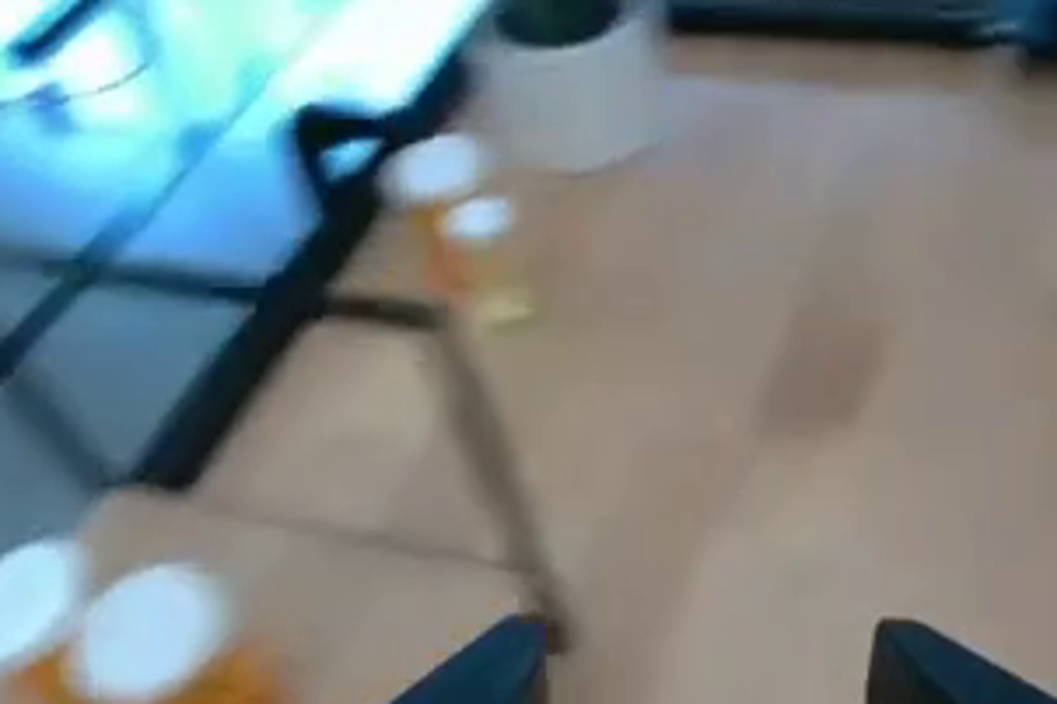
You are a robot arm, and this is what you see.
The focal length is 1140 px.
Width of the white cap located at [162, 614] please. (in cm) 4.8 centimetres
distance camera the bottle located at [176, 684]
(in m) 0.329 metres
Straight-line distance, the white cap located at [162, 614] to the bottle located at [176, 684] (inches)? 1.0 inches
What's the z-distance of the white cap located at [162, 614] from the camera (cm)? 34.2 centimetres
